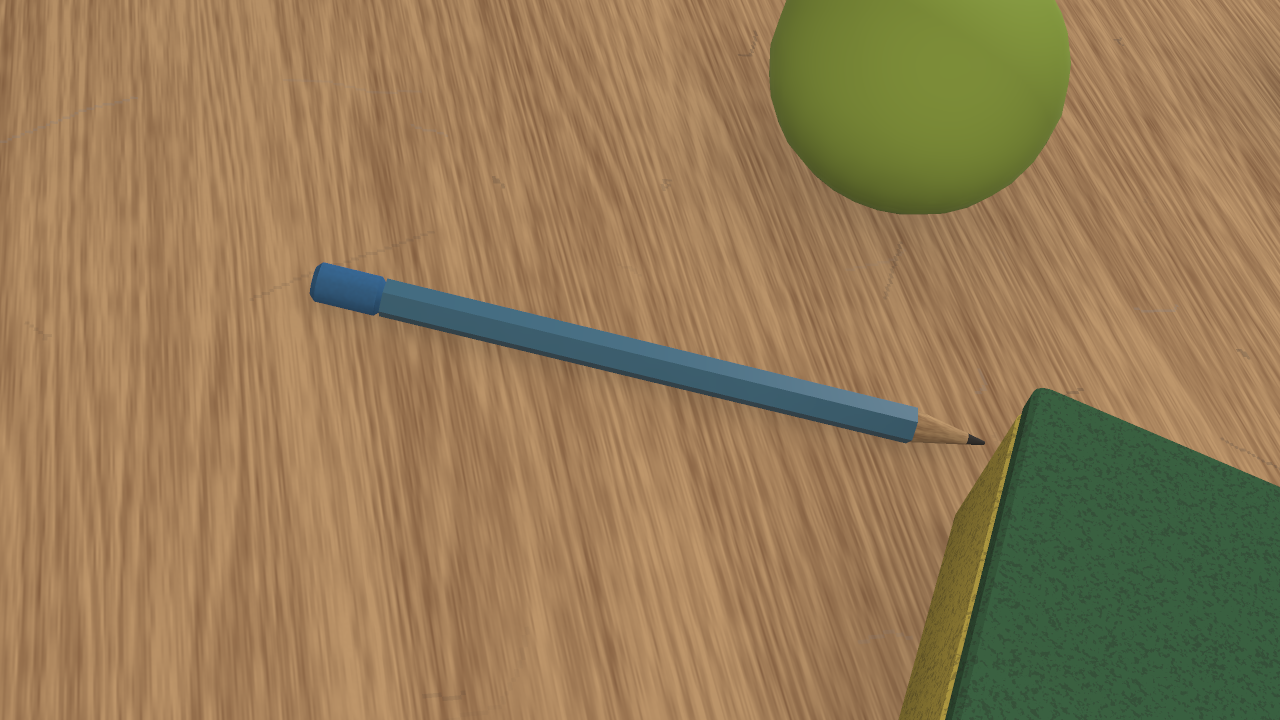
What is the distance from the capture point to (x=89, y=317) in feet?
0.912

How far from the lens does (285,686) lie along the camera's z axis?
0.782 feet

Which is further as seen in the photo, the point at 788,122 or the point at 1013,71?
the point at 788,122

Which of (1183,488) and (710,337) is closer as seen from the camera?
(1183,488)

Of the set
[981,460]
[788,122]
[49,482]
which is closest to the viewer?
[49,482]

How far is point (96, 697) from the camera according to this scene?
9.06 inches

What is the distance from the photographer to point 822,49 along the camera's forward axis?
1.035 ft

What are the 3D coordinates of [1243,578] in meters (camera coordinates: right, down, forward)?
(0.097, 0.035, 0.245)

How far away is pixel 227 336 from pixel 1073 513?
6.04 inches

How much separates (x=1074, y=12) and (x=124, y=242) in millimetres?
270

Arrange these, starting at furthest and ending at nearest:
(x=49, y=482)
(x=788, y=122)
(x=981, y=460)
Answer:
(x=788, y=122) > (x=981, y=460) > (x=49, y=482)

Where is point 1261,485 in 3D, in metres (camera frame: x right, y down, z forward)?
(0.106, 0.021, 0.261)

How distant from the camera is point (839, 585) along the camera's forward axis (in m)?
0.276

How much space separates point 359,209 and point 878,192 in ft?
0.359

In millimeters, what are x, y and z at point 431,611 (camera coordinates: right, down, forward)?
(-35, 42, 253)

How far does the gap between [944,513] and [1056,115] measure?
0.093 metres

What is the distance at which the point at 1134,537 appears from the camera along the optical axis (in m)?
0.246

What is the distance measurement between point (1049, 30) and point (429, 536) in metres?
0.165

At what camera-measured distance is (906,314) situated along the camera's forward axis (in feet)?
1.078

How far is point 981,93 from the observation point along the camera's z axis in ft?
1.010

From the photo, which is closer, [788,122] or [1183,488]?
[1183,488]

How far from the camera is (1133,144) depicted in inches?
15.41

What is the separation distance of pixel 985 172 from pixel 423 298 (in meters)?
0.121
